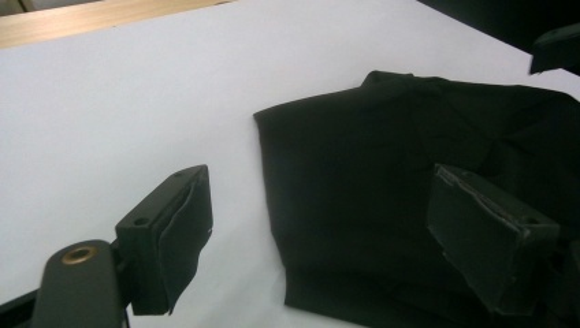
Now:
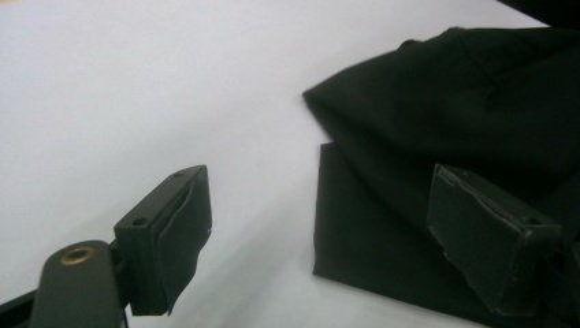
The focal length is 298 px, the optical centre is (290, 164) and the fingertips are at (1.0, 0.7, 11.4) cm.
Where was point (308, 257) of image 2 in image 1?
[280, 288]
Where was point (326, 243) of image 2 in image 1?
[297, 273]
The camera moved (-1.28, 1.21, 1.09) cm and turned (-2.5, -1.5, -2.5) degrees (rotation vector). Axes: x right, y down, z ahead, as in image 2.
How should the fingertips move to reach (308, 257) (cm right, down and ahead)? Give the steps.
In image 1: (280, 288)
Lens distortion: small
Without the rotation = (280, 288) rotated by (2.5, 1.5, 2.5) degrees = (283, 273)
Parallax in x = 283 - 308 = -25 px
Pixels from centre = 283 - 290 = -7 px
Depth = (focal length * move right - pixels from centre * move ahead) / parallax = (298 * (-1.28) - (-7) * 1.09) / (-25) = (-381.44 - (-7.63)) / (-25) = -373.81 / (-25) = 15.0 cm
Right of the camera = (x - centre x) * depth / focal length = (308 - 290) * 15.0 / 298 = 0.9 cm
Down from the camera = (y - centre y) * depth / focal length = (257 - 164) * 15.0 / 298 = 4.7 cm
From the fingertips = (right, down, depth) - fingertips = (0.9, 4.7, 15.0) - (1.0, 0.7, 11.4) = (-0.1, 4.0, 3.6) cm
Would the fingertips close on that exact spot? no
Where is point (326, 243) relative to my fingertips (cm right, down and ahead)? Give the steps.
In image 1: (297, 273)
Lens distortion: small
Without the rotation = (297, 273) rotated by (2.5, 1.5, 2.5) degrees = (300, 259)
Parallax in x = 300 - 326 = -26 px
Pixels from centre = 300 - 290 = 10 px
Depth = (focal length * move right - pixels from centre * move ahead) / parallax = (298 * (-1.28) - 10 * 1.09) / (-26) = (-381.44 - 10.9) / (-26) = -392.34 / (-26) = 15.1 cm
Right of the camera = (x - centre x) * depth / focal length = (326 - 290) * 15.1 / 298 = 1.8 cm
Down from the camera = (y - centre y) * depth / focal length = (243 - 164) * 15.1 / 298 = 4.0 cm
From the fingertips = (right, down, depth) - fingertips = (1.8, 4.0, 15.1) - (1.0, 0.7, 11.4) = (0.8, 3.3, 3.7) cm
Would the fingertips close on that exact spot? no
